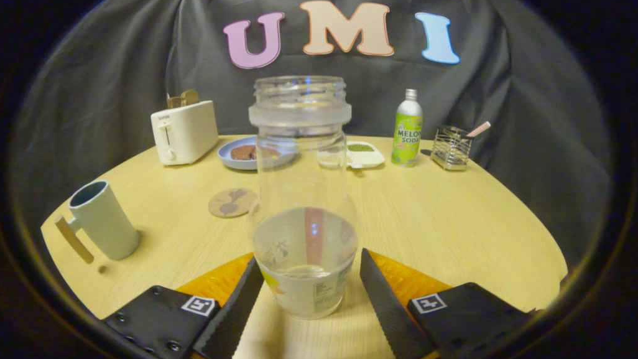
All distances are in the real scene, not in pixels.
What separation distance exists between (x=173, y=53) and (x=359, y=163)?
1157 mm

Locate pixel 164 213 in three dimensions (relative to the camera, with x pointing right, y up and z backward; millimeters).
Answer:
(-265, -69, -272)

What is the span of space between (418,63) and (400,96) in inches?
7.03

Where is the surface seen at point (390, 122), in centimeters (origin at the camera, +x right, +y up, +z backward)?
(28.9, 26.2, -75.2)

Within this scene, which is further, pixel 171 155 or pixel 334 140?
pixel 171 155

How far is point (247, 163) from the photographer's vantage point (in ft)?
1.340

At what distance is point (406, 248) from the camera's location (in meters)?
0.225

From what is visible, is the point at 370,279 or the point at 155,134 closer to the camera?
the point at 370,279

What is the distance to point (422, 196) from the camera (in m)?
0.327

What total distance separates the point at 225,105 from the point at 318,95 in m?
0.943

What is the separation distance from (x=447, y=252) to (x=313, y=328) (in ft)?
0.622

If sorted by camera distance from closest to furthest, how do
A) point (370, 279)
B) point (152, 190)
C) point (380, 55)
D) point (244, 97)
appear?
point (370, 279) < point (152, 190) < point (380, 55) < point (244, 97)

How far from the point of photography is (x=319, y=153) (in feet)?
0.256

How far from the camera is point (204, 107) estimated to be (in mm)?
508

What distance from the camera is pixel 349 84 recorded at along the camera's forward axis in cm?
69.7

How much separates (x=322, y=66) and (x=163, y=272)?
82.6 cm

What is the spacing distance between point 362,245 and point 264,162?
0.201m

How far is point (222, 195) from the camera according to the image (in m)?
0.333

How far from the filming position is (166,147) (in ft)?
1.398

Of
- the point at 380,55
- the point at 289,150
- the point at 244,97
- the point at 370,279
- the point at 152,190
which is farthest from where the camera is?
the point at 244,97

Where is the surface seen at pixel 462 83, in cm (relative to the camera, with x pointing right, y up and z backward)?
(57.3, 43.5, -56.8)

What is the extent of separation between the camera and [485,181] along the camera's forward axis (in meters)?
0.367

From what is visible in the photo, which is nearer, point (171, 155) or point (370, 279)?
point (370, 279)
